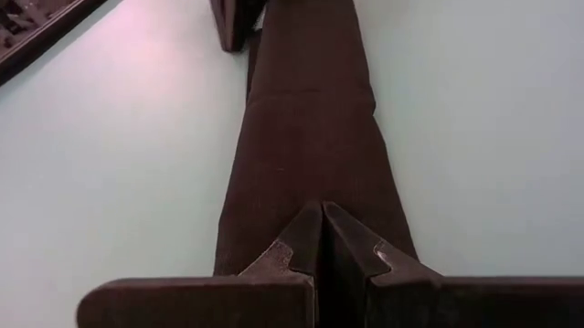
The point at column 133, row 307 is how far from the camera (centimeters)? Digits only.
3.6
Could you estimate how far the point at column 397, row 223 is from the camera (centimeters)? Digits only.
10.9
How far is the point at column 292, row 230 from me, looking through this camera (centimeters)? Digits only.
8.1
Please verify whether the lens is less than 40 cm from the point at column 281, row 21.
Yes
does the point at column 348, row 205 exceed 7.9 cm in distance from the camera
Yes
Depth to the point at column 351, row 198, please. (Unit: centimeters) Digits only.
11.3
